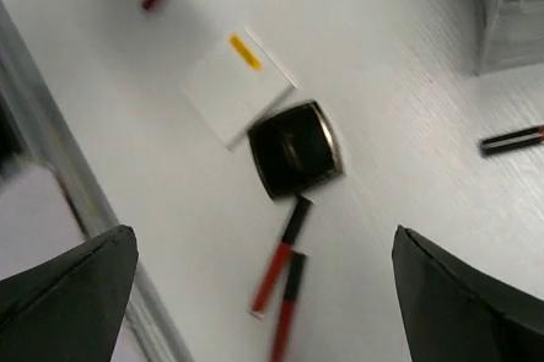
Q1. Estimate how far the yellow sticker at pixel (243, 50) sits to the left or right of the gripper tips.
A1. Left by 2.9 cm

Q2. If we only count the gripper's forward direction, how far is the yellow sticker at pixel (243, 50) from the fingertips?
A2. 26.0 cm

